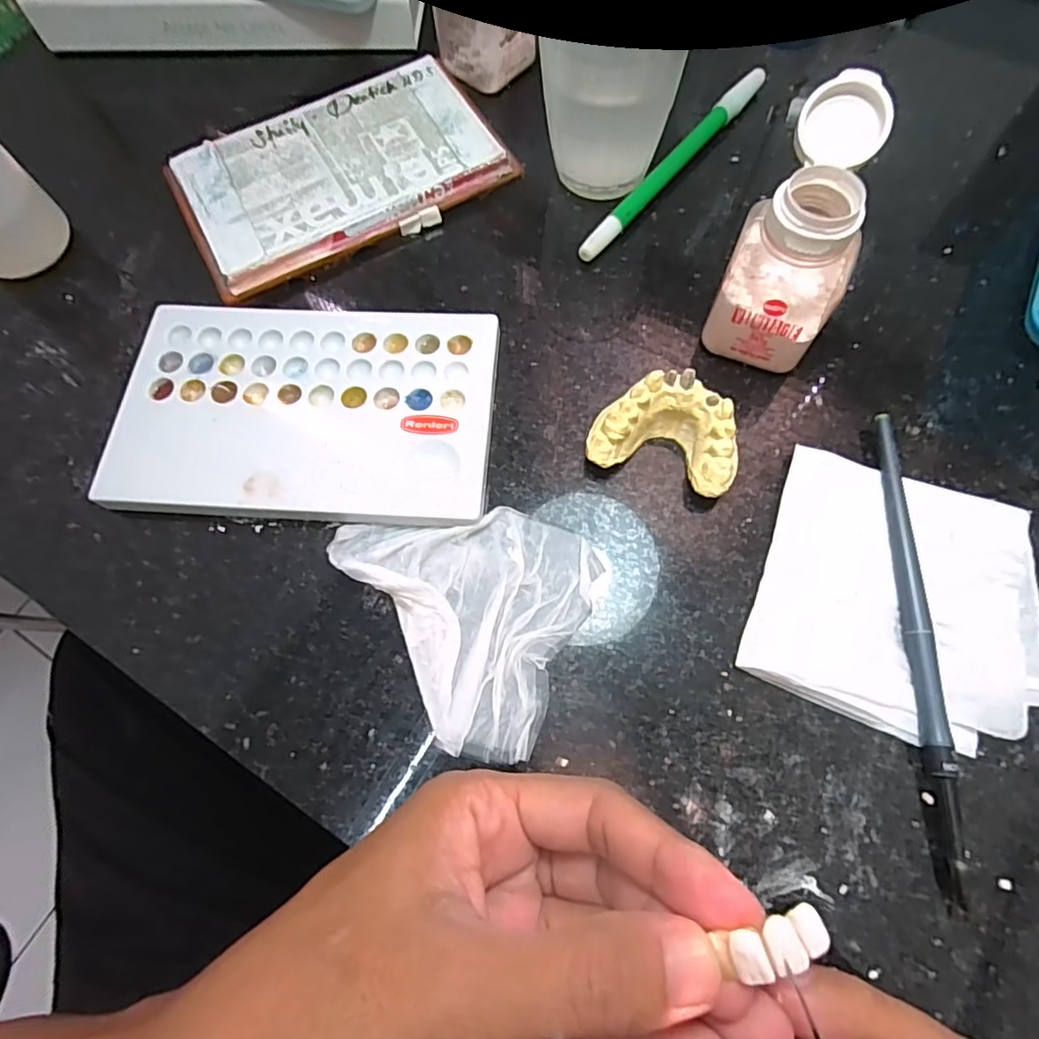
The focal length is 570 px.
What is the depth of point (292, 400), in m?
0.232
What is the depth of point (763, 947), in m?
0.117
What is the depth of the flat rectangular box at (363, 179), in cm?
27.9
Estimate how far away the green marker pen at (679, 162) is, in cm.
27.7
